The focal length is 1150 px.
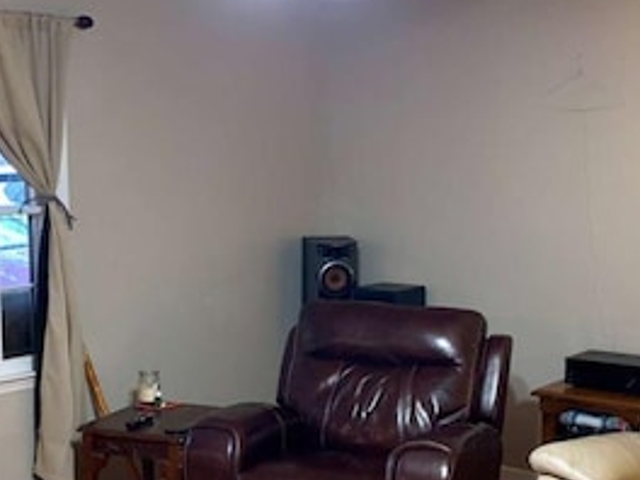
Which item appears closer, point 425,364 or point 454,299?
point 425,364

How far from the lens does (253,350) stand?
18.0ft

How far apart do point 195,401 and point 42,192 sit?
129cm

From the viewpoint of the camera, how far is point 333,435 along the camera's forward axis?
4.30 meters

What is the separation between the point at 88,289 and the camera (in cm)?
467

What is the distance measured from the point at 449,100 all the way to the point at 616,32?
2.77 feet

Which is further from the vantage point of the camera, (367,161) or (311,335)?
(367,161)

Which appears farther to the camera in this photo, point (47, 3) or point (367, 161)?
point (367, 161)

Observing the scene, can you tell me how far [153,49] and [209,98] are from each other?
38 cm

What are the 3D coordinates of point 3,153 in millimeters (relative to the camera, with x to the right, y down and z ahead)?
(-1182, -319, 4305)

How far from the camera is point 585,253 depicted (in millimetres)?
4972

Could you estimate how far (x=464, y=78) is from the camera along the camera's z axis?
528 cm

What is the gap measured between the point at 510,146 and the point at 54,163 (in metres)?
2.01

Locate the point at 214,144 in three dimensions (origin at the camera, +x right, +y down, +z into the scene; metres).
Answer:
(-0.48, -0.43, 5.21)

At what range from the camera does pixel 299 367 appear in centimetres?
447

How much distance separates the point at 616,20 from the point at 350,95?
1.40m

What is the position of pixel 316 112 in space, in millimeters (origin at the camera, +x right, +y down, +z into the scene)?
(-18, -630, 5759)

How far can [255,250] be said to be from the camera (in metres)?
5.47

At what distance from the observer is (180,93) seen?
5.03 metres

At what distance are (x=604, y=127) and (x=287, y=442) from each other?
6.29ft

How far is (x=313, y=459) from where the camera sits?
13.3 ft
